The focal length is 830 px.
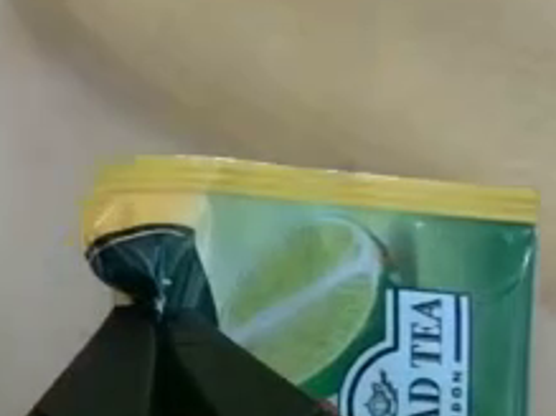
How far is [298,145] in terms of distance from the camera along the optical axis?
0.163 meters

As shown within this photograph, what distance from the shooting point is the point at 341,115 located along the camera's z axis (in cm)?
16.5

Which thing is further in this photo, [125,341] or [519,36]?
[519,36]

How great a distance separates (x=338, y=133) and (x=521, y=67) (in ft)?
0.120

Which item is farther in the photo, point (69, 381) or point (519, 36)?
point (519, 36)

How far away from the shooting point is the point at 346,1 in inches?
6.76

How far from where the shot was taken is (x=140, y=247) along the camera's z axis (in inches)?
4.28

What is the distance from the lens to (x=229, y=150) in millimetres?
162

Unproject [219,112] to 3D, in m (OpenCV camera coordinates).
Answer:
(-0.012, -0.019, 0.164)

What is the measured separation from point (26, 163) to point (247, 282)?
67 mm

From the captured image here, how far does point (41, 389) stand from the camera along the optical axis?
148 millimetres

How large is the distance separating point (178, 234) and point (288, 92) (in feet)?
0.205

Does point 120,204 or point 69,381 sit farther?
point 120,204

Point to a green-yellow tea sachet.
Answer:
(361,356)

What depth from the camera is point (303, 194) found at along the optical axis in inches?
4.73

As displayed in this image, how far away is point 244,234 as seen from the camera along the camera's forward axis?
0.115 m

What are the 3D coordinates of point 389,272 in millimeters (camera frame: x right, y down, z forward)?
(15, 9, 124)

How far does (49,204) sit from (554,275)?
0.304 feet
